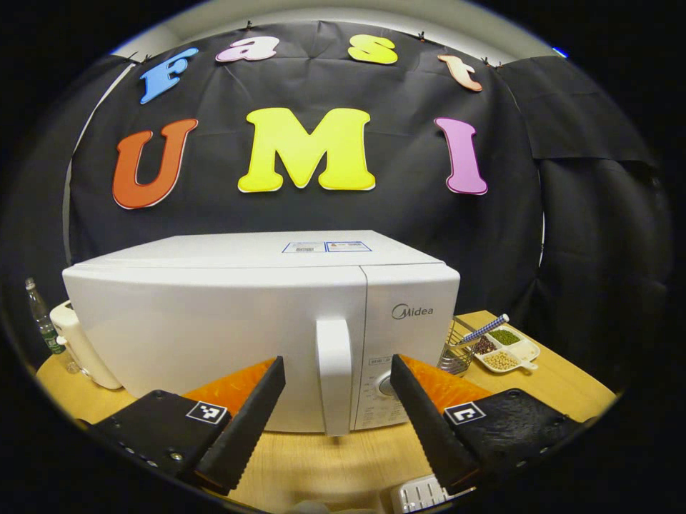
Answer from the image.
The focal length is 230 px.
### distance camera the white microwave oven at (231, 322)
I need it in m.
Approximately 0.137 meters.

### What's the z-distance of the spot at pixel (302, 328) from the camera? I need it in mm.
Approximately 144 millimeters.

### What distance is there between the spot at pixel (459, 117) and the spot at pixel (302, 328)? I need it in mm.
Approximately 819 millimeters.

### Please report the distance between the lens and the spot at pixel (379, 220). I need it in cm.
Approximately 57.7 centimeters.

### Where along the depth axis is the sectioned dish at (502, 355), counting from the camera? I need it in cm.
Approximately 31.7 centimeters.

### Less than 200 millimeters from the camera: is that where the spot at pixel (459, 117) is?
No.

